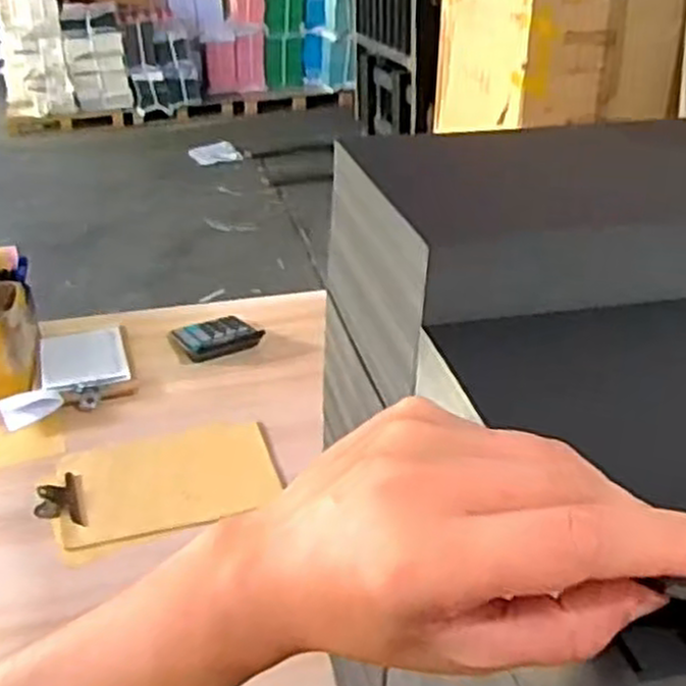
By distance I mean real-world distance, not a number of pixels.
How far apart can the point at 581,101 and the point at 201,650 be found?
8.263ft

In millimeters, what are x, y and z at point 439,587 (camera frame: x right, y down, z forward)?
(24, 63, 204)

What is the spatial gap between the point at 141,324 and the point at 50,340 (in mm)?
142

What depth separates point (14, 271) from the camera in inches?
44.99

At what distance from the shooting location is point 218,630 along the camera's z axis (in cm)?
26.3

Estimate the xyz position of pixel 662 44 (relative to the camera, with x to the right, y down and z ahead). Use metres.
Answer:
(0.925, -0.874, 2.459)

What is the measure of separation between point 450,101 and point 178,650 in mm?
2792

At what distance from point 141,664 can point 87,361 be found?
2.991ft

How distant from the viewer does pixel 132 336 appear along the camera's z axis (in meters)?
1.19

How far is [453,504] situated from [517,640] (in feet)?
0.16

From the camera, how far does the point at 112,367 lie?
1.11 metres

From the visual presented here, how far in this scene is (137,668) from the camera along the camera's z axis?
0.26m

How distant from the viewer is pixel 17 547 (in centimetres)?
84.4

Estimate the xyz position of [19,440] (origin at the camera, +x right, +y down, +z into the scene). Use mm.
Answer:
(-418, 127, 986)

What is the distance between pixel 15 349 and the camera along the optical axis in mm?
1059

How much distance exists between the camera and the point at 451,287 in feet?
1.34

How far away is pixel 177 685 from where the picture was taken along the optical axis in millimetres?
264
